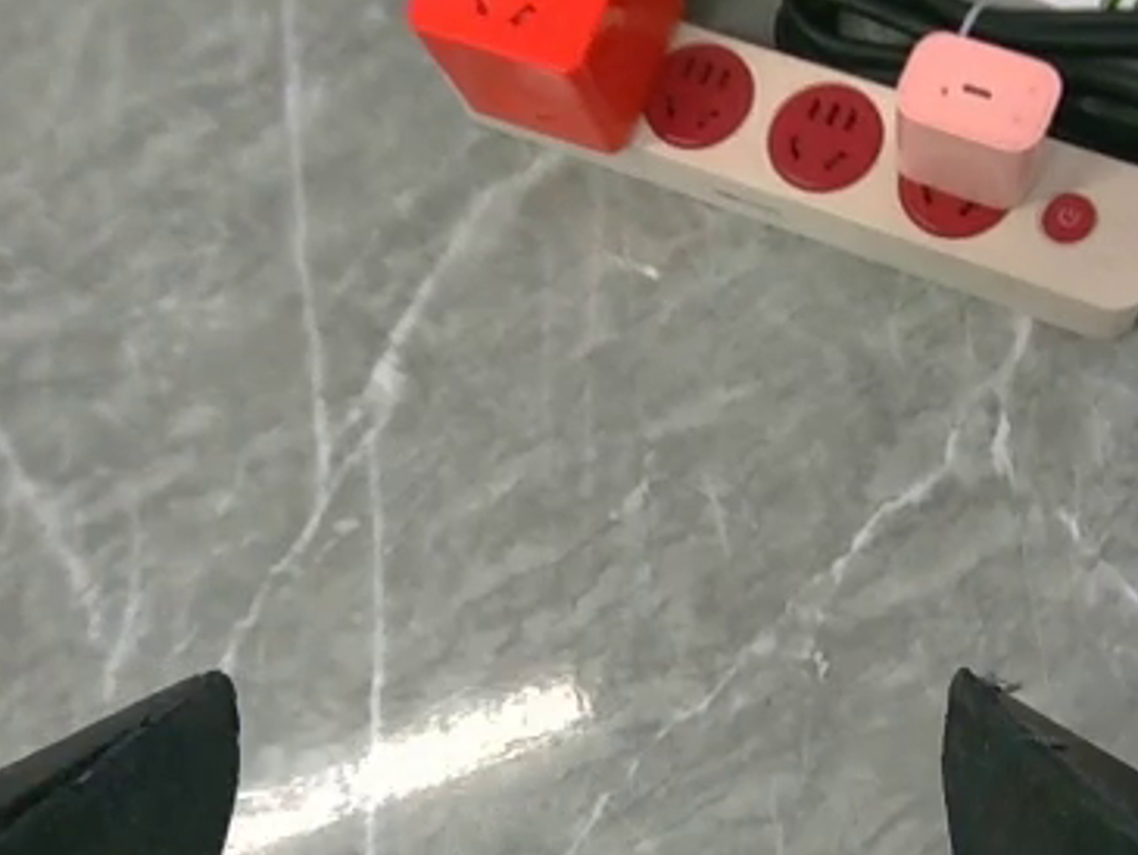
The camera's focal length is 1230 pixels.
### If the robot shifts sideways to the camera's right, does it go away from or toward the beige power strip?
toward

### To blur out the beige power strip for privacy, which half of the image should I blur, right or left?
right

